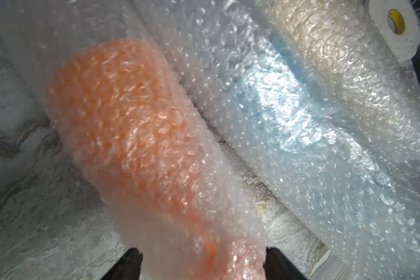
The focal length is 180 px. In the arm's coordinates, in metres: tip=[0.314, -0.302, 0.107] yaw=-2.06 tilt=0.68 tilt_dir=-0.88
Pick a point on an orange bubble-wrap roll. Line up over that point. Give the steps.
Orange bubble-wrap roll: at (127, 119)
Spot straight below the gripper: (178, 225)
Gap right in the picture: about -0.041 m
Gap up in the picture: about 0.069 m
Picture right, in the arm's axes = (cos(yaw), sin(yaw)) = (cos(-2.06), sin(-2.06)) = (-0.470, -0.883)
Picture up, in the arm's axes = (-sin(yaw), cos(yaw)) = (0.883, -0.470)
Move = gap right * picture right + gap up * picture up = -0.041 * (-0.470, -0.883) + 0.069 * (0.883, -0.470) = (0.080, 0.004) m
New position = tip + move = (0.314, -0.302) + (0.080, 0.004) = (0.394, -0.298) m
Length of the move = sqrt(0.080^2 + 0.004^2) = 0.080 m
Already lined up (within 0.02 m)? 0.080 >= 0.02, so no
